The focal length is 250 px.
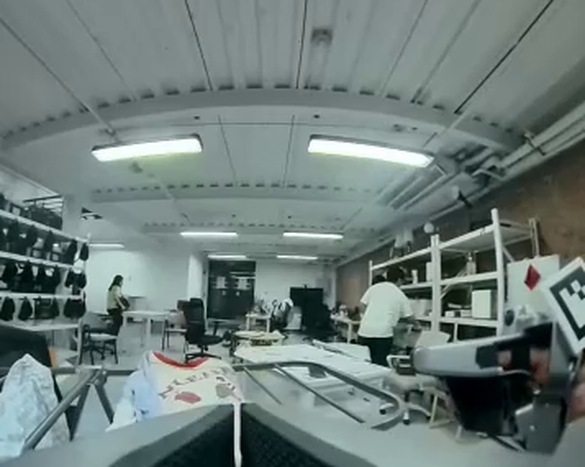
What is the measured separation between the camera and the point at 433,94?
2097mm

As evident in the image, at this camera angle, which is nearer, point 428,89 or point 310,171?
point 428,89

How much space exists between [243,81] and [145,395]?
2.317 m

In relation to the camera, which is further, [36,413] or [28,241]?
[28,241]

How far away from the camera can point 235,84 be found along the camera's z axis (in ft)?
6.650

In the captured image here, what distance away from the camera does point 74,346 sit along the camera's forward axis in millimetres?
2618

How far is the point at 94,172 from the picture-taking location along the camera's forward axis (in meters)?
2.987

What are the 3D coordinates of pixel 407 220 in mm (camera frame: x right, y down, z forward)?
(2178, -289, 4738)

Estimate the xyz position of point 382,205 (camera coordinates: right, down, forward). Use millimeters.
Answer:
(1440, -462, 4044)

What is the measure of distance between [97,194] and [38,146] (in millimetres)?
1509

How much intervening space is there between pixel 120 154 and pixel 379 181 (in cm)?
340.7

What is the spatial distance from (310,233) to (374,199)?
4.391 feet

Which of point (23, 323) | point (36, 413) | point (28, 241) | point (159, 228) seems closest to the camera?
point (36, 413)

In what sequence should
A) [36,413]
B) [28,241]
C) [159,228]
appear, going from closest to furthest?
[36,413] → [28,241] → [159,228]

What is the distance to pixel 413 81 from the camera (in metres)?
1.993

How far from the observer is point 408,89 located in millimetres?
2086

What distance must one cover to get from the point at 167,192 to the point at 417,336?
4.112m

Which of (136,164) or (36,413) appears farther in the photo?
(136,164)

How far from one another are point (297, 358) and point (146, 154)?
234.9cm

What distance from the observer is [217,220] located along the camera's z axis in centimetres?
465.1

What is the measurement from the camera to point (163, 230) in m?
4.361

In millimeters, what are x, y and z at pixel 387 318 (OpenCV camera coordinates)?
(1213, 1012, 2959)

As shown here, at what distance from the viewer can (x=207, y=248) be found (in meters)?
4.771
